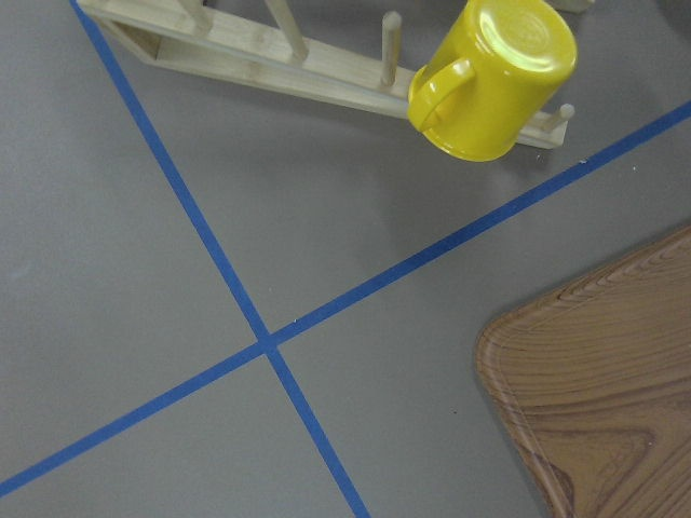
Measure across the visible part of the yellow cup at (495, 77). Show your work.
True size ≈ 6.2 cm
Edge pixels: (446, 37), (535, 110)
Apparent size = √((535 − 446)² + (110 − 37)²) = 115 px
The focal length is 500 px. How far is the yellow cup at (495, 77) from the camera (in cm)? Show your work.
Depth = focal length × true size ÷ apparent size = 500 × 6.2 ÷ 115 = 27.0 cm
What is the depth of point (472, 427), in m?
0.363
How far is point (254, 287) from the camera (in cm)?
37.4
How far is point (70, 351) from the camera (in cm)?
38.5
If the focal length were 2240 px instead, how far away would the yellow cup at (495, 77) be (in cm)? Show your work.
Depth = focal length × true size ÷ apparent size = 2240 × 6.2 ÷ 115 = 120.8 cm
